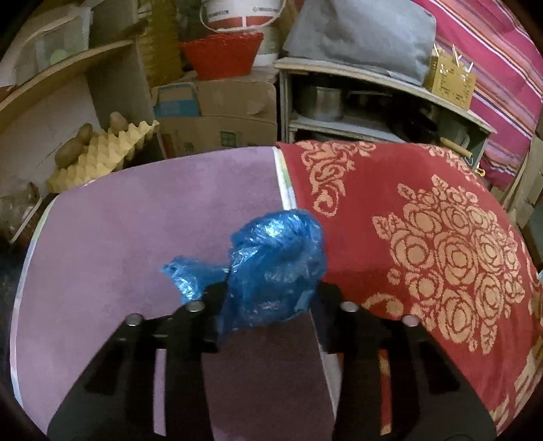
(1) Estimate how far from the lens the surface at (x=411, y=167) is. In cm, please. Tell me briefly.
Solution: That's 21.8 centimetres.
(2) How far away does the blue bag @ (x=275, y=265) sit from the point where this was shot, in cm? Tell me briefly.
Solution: About 9.4 centimetres from the camera.
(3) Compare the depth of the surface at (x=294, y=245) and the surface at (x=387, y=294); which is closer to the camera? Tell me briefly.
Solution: The surface at (x=294, y=245) sits closer.
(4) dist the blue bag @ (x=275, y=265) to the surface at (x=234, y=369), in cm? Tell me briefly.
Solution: roughly 6.8 centimetres
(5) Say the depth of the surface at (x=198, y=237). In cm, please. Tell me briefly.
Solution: About 15.3 centimetres.
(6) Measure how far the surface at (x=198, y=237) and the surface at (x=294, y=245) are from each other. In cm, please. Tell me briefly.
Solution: About 8.7 centimetres apart.
